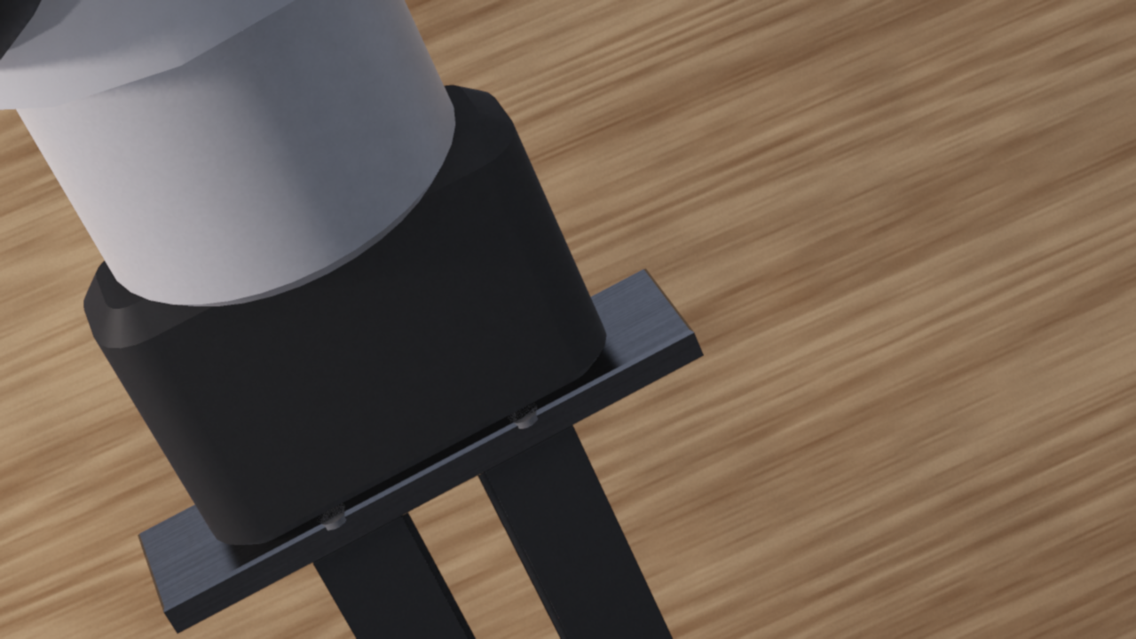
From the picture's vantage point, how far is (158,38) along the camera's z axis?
310 mm

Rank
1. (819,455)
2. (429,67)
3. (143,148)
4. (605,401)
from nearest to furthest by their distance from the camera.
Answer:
(143,148), (429,67), (605,401), (819,455)

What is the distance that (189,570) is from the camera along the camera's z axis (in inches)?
15.45

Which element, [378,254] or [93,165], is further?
[378,254]

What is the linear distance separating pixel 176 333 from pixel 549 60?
0.436 meters

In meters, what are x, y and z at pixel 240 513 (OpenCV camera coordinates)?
(-0.050, 0.030, 0.382)

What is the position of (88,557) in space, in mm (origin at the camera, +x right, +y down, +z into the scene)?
(-143, 71, 742)

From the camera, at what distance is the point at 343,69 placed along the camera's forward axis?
337 millimetres

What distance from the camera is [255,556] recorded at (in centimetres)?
38.9

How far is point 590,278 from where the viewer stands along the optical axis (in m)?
0.767

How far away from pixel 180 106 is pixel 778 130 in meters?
0.469

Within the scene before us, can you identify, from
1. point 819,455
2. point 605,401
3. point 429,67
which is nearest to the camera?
point 429,67

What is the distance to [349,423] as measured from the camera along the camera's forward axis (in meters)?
0.380

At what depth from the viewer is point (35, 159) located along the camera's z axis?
77.7 cm

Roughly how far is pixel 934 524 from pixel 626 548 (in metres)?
0.348

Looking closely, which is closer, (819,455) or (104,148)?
(104,148)

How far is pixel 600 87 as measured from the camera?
78.5cm

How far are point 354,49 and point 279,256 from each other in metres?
0.030

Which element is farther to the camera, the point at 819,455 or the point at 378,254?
the point at 819,455

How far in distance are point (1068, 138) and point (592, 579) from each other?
41.0cm

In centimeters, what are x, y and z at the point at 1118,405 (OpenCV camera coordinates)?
(16.7, 2.6, 75.7)

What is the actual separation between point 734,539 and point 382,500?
36.4 cm

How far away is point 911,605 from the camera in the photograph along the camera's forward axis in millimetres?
739
